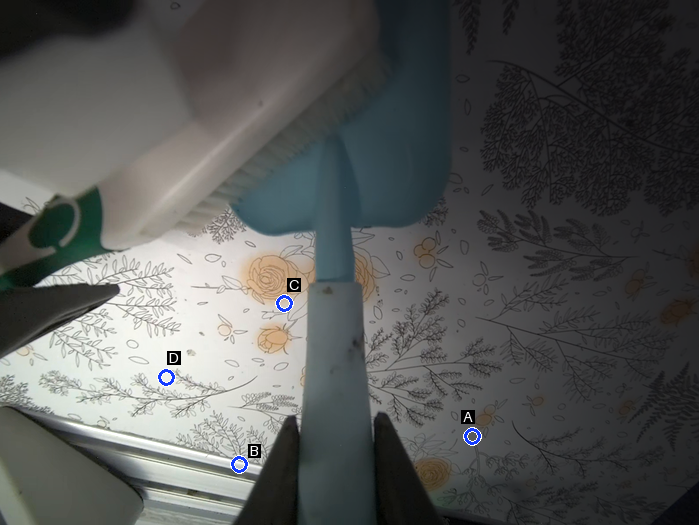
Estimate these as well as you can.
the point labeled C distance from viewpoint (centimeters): 17.6
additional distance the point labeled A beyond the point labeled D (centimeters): 5.4
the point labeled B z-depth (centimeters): 21.7
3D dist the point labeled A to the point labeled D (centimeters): 22.9
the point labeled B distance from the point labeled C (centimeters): 13.4
